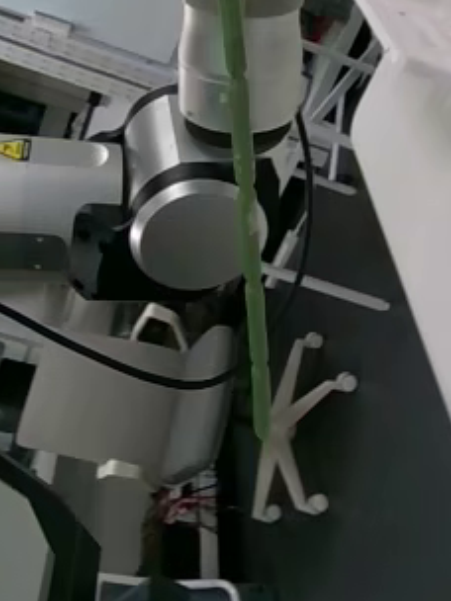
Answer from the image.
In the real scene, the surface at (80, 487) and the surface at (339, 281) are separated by 1.29 m, point to point.
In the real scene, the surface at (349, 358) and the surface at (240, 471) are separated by 0.89 m, point to point.
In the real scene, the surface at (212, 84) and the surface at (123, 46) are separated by 2.69 m, point to point.
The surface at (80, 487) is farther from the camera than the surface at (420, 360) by 0.97 m.
